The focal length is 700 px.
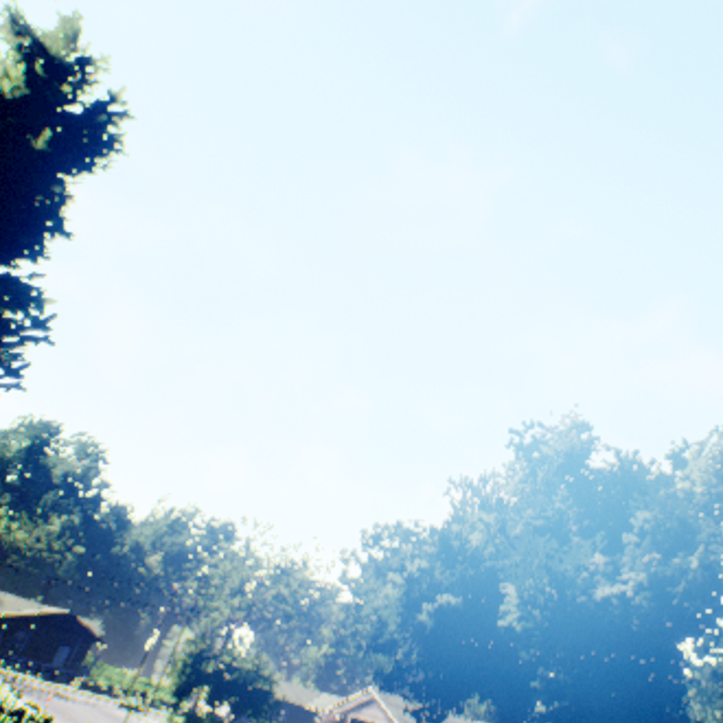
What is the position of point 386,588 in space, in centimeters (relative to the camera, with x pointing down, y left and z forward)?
(1204, -169, 3697)

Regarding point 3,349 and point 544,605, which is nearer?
point 3,349

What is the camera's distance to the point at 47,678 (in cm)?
7905

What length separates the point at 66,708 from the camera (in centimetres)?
5116

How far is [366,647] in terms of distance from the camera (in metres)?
41.7

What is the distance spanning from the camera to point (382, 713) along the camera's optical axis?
51.4m

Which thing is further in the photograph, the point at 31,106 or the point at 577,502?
the point at 577,502

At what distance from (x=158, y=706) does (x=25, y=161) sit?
255 ft

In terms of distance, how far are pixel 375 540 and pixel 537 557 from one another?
11892mm

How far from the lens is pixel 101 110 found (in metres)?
17.0

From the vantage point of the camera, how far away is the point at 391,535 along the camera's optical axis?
132 feet

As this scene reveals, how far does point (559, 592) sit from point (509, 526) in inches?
342

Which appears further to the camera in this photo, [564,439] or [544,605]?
[564,439]

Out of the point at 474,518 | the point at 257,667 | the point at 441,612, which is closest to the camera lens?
the point at 441,612

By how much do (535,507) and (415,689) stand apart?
559 inches

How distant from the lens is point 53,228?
16872 mm

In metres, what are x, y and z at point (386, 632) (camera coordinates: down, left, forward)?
(15.58, -1.83, 40.11)

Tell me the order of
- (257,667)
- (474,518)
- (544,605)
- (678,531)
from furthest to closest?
(257,667)
(474,518)
(678,531)
(544,605)

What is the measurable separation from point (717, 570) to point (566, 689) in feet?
30.2

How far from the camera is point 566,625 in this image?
28735 millimetres

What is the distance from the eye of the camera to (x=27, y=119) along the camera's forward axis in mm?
16715

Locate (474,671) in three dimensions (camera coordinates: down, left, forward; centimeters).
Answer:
(1492, -564, 3280)

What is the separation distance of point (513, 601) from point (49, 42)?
27.1 meters
